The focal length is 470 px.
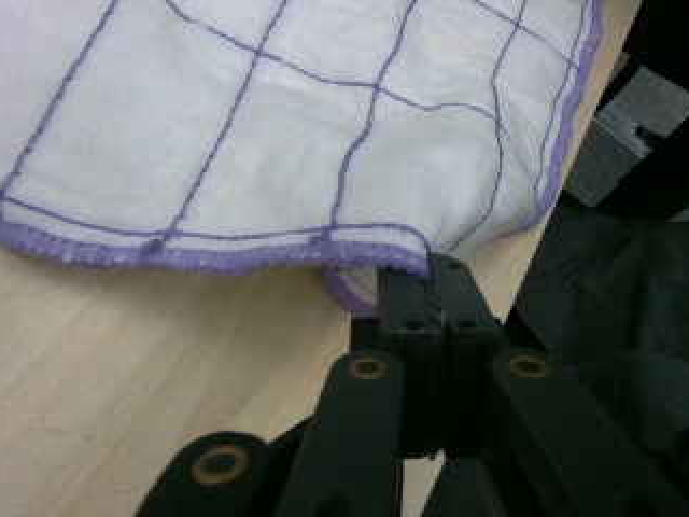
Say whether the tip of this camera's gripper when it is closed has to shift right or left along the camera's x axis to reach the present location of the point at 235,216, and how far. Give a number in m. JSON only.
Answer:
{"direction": "left", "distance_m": 0.048}

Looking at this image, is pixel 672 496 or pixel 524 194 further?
pixel 524 194

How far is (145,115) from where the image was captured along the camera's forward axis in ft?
0.447

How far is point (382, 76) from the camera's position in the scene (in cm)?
17.4

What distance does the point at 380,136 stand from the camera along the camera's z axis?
0.160m

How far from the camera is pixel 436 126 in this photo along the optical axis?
16.0cm

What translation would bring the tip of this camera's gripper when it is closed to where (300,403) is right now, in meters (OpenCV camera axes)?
(-0.031, 0.034, 0.022)

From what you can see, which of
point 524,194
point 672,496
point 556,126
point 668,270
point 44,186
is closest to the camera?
point 672,496

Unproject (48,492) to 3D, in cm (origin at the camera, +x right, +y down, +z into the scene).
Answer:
(-6.7, 5.3, 11.2)

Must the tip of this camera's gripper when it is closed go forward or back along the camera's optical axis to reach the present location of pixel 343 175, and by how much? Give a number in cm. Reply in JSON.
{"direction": "forward", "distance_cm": 2.5}

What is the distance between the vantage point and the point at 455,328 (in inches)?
3.00

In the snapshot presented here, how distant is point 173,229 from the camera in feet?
0.407

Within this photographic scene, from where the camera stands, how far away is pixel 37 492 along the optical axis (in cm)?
11.1

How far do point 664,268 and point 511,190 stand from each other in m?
0.192

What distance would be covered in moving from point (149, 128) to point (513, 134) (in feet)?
0.394

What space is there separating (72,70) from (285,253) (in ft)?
0.258

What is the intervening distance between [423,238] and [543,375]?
0.052 metres

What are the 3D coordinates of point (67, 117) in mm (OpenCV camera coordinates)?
(-71, -36, 126)

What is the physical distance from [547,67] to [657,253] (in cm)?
16.8

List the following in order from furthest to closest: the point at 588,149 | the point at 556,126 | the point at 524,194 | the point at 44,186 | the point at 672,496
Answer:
1. the point at 588,149
2. the point at 556,126
3. the point at 524,194
4. the point at 44,186
5. the point at 672,496

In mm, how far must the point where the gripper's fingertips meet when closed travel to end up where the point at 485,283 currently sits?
65

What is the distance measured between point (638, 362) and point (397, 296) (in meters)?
0.193

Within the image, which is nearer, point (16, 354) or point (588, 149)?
point (16, 354)

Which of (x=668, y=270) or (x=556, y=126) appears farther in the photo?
(x=668, y=270)

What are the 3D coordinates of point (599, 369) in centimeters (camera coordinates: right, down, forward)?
(13.3, 5.8, 23.4)

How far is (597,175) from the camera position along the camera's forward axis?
3.126 feet

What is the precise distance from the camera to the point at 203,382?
0.424 feet
